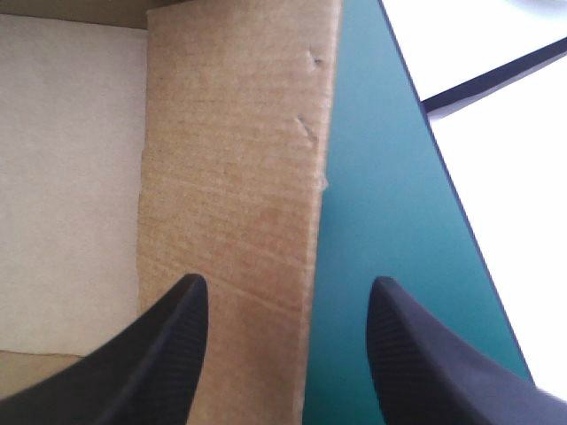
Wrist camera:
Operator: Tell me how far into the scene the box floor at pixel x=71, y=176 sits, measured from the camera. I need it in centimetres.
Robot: About 23.5 centimeters.
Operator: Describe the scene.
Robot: A close view shows brown cardboard, apparently part of a box, with a paler panel on the left. Beside it is a flat teal surface, with bright white areas beyond its slanted edge. Two dark gripper fingers reach in from the bottom.
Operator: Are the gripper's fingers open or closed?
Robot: Open, spread apart
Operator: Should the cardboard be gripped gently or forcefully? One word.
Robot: Gently
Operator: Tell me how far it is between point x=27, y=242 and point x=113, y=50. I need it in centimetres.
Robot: About 11.3 centimeters.
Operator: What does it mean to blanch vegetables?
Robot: Boil briefly, then chill quickly
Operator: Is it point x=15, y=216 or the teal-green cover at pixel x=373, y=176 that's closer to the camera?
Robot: The teal-green cover at pixel x=373, y=176.
